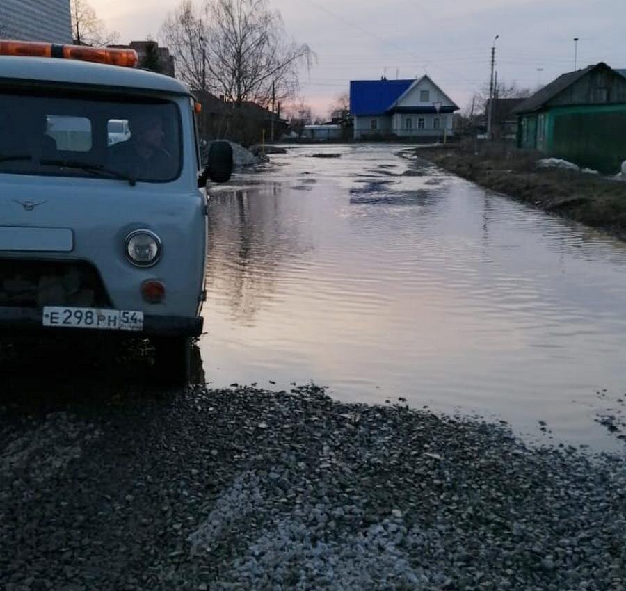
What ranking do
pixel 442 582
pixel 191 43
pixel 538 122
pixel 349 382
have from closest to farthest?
pixel 442 582
pixel 349 382
pixel 538 122
pixel 191 43

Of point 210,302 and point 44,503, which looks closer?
point 44,503

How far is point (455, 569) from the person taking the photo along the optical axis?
3447 millimetres

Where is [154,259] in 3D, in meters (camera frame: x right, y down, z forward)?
(-0.95, -0.22, 4.85)

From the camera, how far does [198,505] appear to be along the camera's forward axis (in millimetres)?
3953

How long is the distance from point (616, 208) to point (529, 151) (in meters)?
22.6

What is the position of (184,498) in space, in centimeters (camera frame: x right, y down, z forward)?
(-64, 102, 403)

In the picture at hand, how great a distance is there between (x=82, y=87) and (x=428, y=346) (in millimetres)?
3687

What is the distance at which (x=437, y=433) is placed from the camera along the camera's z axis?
5098mm

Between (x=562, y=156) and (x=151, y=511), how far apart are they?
30.8m

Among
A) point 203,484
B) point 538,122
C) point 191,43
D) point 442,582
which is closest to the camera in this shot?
point 442,582

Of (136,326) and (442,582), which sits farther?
(136,326)

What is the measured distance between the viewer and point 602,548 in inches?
143

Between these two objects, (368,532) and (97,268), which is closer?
(368,532)

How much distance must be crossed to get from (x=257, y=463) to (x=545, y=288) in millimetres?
6097

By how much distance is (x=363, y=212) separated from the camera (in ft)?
59.5

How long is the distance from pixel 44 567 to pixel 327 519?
129 cm

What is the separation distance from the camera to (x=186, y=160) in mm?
5402

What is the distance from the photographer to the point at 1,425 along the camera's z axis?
16.1 ft

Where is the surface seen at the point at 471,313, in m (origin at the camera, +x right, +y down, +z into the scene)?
(1.66, 0.18, 8.37)

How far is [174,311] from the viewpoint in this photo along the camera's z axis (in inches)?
195

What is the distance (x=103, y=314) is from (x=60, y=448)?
805 mm

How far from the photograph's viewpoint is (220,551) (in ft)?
11.6
